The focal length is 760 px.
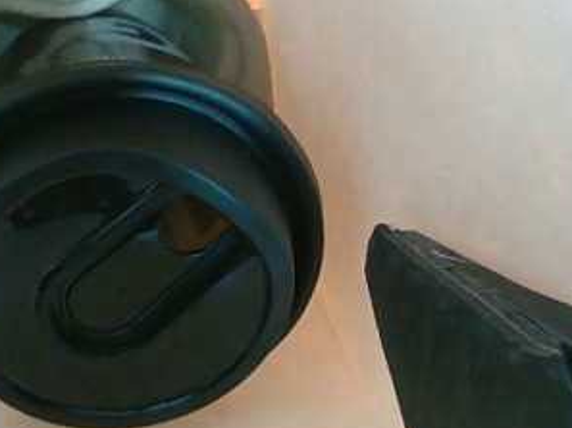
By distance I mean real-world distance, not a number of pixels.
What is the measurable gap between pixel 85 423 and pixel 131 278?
3.6 cm

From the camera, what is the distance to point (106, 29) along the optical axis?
7.12 inches

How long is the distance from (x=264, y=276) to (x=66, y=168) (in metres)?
0.045

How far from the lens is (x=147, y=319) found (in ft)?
0.486

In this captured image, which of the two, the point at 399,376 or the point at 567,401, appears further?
the point at 399,376

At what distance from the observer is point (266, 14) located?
196mm

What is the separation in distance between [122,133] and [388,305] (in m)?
0.056

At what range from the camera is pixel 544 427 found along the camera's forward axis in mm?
90

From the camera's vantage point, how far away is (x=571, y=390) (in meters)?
0.085

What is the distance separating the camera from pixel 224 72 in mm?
199

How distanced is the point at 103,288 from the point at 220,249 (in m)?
0.023

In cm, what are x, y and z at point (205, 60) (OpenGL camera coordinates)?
(-2.1, 4.0, -19.7)

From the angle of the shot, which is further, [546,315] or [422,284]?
[422,284]

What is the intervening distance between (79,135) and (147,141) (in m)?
0.012

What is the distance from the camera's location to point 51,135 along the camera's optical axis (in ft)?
0.423

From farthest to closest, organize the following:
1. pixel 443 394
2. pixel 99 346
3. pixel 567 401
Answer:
pixel 99 346, pixel 443 394, pixel 567 401

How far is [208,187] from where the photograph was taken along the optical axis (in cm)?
13.3

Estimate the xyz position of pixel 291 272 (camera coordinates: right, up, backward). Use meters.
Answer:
(0.001, -0.011, -0.149)

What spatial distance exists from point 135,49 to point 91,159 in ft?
0.192

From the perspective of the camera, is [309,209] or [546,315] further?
[309,209]

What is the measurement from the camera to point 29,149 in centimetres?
12.8

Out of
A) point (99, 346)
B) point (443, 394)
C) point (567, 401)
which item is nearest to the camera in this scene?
point (567, 401)

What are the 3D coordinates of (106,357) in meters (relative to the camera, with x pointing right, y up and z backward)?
(-0.035, -0.028, -0.150)
